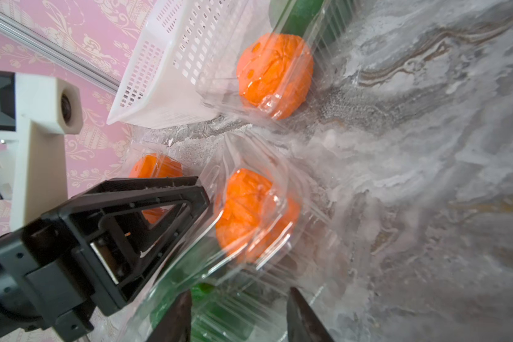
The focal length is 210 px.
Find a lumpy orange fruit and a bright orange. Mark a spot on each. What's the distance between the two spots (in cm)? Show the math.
Lumpy orange fruit: pixel (152, 166), depth: about 28.9 cm
Bright orange: pixel (278, 56), depth: about 16.3 cm
Offset in the image plane: about 16.5 cm
Depth offset = 28.9 - 16.3 = 12.6 cm
Straight-line distance = sqrt(offset in the image plane^2 + depth offset^2) = sqrt(16.5^2 + 12.6^2) = 20.8 cm
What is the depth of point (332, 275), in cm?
13.9
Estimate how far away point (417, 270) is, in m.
0.11
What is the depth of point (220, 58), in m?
0.29
